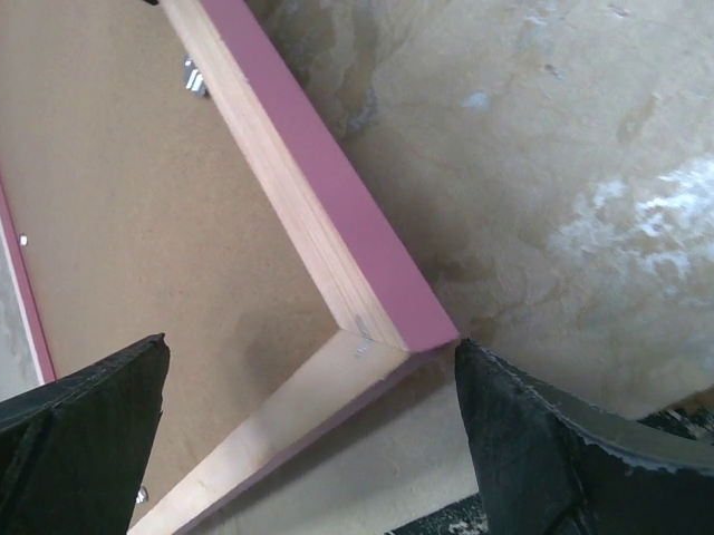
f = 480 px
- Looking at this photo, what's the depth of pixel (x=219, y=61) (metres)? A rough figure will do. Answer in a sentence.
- The camera is 0.14 m from pixel (x=219, y=61).
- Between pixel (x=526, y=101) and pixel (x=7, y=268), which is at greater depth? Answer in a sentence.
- Pixel (x=7, y=268) is farther.
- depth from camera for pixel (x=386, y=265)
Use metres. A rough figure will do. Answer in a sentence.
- The depth is 0.12 m.
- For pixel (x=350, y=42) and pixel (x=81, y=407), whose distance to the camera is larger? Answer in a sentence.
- Pixel (x=350, y=42) is farther.
